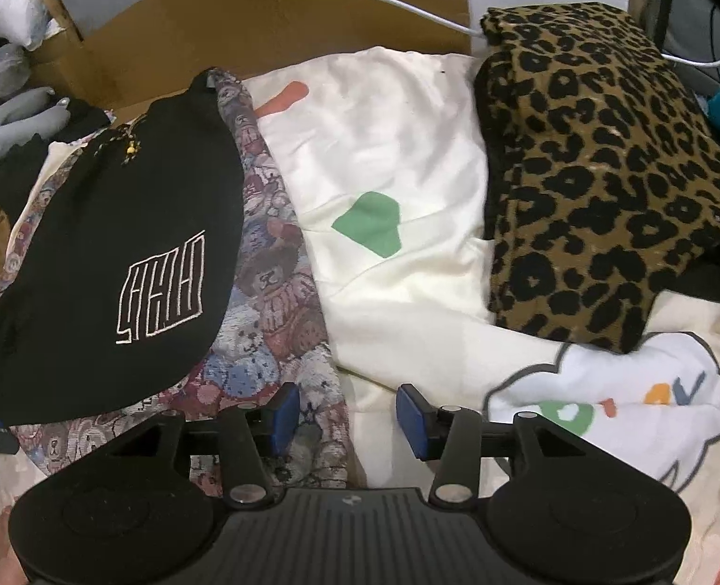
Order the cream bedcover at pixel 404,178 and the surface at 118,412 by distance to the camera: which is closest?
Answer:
the surface at 118,412
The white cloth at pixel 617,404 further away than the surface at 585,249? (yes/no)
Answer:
no
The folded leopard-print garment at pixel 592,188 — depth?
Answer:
16.8 centimeters
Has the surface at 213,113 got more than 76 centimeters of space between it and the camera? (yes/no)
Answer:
no
